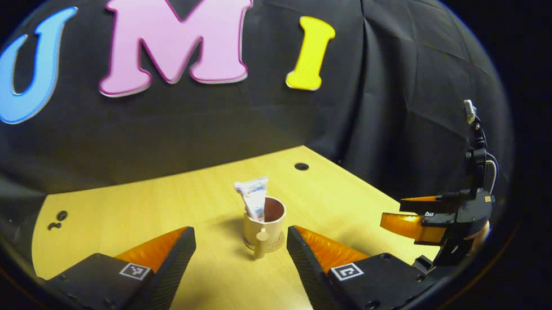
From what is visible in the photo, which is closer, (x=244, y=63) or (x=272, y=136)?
(x=244, y=63)

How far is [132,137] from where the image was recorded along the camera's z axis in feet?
1.108

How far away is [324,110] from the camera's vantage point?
70.7 cm

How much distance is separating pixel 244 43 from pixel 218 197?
0.461 m

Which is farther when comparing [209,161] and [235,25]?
[209,161]

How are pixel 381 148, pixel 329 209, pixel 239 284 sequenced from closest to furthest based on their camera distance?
pixel 239 284 → pixel 329 209 → pixel 381 148

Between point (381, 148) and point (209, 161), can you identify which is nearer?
point (209, 161)

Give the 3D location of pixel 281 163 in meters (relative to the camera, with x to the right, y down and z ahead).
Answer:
(0.020, 0.036, 0.654)

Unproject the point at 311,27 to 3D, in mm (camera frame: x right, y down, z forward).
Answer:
(140, -453, 436)

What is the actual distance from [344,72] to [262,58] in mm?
405

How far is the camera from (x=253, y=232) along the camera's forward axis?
311 mm

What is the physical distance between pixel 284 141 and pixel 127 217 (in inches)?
23.35

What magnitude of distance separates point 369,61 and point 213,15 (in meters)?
0.691

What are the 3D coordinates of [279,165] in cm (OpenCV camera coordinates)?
(1.2, 4.4, 63.5)

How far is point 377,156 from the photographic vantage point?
2.641 ft

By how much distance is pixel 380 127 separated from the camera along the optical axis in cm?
75.0

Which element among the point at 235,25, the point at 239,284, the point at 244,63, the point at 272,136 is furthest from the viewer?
the point at 272,136

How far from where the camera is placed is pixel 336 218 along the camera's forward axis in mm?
461

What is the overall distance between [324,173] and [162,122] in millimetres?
544

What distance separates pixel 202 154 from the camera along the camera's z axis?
503mm

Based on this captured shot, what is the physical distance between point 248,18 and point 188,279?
0.673 m

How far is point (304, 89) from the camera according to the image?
22.76 inches

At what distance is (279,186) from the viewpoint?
531mm
